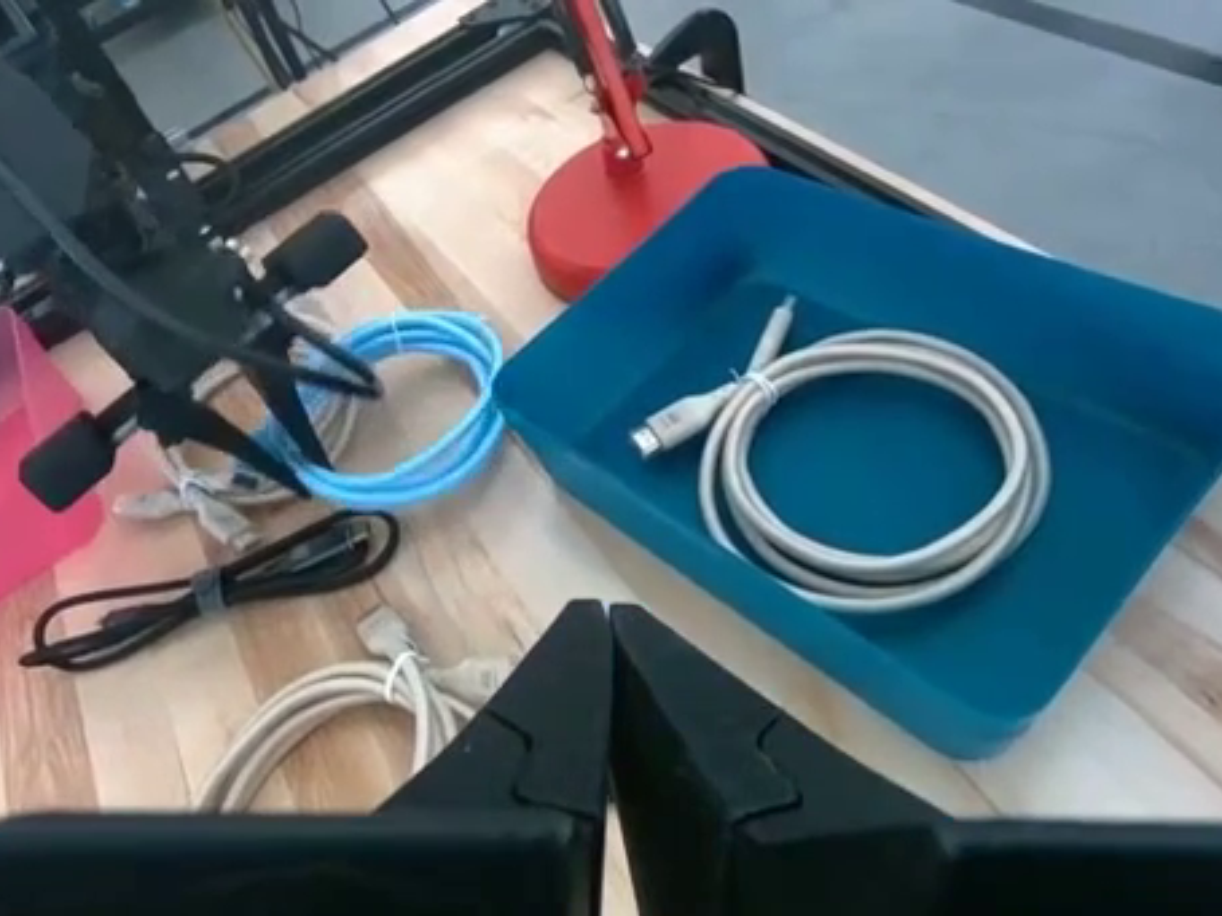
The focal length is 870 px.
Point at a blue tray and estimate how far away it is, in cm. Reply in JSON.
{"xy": [1153, 377], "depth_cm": 35.7}
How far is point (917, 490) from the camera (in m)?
0.380
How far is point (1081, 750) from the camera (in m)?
0.305
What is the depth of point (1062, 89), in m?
1.811
